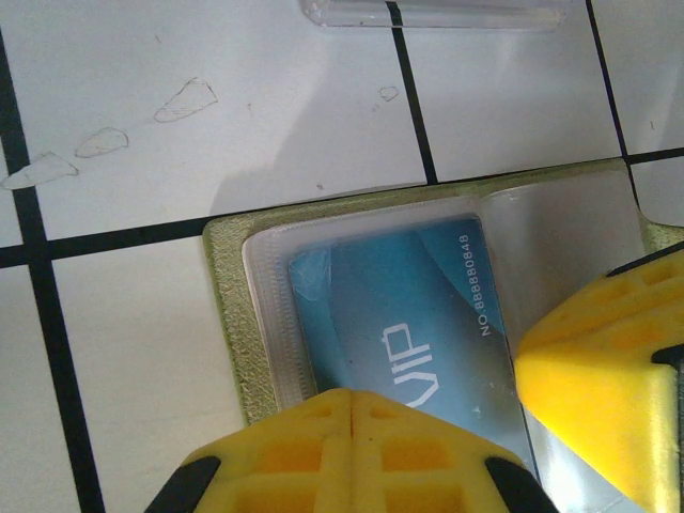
You point straight at the blue card @ (395, 322) after moving 1.2 cm right and 1.4 cm up.
The lateral and vertical move bringing the gripper in line with the card holder @ (227, 322) is 2.7 cm left and 1.7 cm up.
The remaining forward travel before the fingers are even with the card holder @ (227, 322) is 1.0 cm.
